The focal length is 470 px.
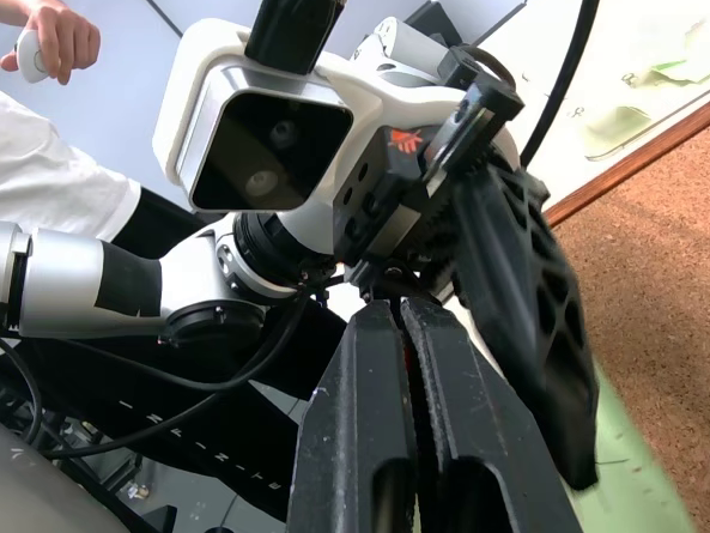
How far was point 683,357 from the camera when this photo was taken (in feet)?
0.704

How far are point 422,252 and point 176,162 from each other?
0.077 meters

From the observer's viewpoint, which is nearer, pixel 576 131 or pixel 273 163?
pixel 273 163

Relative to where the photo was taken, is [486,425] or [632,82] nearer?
[486,425]

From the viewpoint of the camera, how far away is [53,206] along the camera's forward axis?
2.373 feet

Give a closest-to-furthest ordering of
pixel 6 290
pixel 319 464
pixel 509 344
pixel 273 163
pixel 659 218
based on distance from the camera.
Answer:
pixel 319 464 → pixel 509 344 → pixel 273 163 → pixel 6 290 → pixel 659 218

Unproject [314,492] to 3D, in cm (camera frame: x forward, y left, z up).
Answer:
(5.6, 0.5, -2.7)

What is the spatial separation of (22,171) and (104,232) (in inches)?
5.67

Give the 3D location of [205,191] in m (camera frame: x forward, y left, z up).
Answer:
(0.123, 0.039, 0.020)

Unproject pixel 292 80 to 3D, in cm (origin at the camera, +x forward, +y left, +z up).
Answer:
(11.6, 1.5, 4.6)

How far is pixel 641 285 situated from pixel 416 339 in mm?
225

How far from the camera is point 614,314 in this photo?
25.2cm

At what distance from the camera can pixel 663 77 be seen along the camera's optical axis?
1.139 ft

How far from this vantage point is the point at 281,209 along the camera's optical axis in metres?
0.133

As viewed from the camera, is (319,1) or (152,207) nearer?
(319,1)

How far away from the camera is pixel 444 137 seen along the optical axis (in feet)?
0.396

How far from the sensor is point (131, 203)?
81.1 centimetres

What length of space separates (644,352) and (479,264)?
17.2 centimetres

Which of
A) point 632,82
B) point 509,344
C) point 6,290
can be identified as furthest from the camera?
point 632,82

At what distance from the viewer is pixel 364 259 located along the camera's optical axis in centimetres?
14.7

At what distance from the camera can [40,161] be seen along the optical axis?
71.6 centimetres
